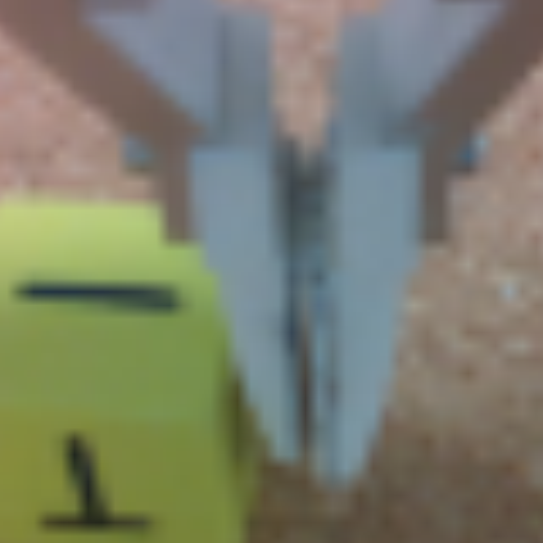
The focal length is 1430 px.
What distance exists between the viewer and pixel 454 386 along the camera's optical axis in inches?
8.27

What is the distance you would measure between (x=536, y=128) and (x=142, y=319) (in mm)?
94

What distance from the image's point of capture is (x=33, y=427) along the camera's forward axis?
181mm

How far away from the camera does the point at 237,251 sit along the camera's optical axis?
0.513ft

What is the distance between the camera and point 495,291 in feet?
0.73

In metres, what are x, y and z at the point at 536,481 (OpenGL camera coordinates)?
(0.037, -0.030, -0.198)

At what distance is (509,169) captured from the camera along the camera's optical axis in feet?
0.79

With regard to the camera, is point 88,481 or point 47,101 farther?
point 47,101

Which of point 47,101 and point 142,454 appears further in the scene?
point 47,101

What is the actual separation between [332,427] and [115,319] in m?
0.03

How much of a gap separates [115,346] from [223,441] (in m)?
0.02

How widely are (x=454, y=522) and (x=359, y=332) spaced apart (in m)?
0.04

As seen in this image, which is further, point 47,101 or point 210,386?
point 47,101

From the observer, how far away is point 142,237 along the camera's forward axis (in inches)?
7.48

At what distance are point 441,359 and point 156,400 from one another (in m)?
0.05

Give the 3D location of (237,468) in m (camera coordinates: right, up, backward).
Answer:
(-0.005, -0.026, -0.190)

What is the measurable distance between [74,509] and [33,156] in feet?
0.24

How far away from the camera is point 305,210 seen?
16.8 centimetres

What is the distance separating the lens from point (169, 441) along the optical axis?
0.18 meters

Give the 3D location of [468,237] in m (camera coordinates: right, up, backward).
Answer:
(0.032, 0.006, -0.230)

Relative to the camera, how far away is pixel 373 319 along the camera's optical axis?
0.16 m
